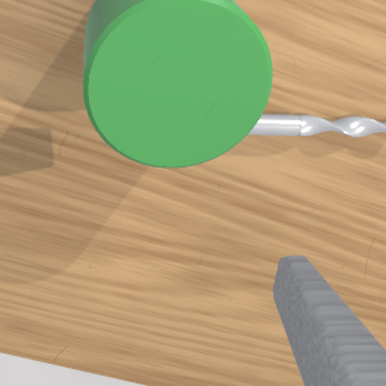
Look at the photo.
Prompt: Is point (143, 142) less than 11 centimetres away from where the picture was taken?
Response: No

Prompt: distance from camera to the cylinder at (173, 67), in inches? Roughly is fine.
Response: Approx. 5 inches

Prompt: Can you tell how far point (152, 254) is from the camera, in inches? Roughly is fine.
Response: Approx. 8 inches

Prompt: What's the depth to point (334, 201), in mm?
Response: Approx. 214 millimetres

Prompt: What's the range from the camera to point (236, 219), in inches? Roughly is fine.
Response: Approx. 8 inches

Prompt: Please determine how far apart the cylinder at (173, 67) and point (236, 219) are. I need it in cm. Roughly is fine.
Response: Approx. 10 centimetres

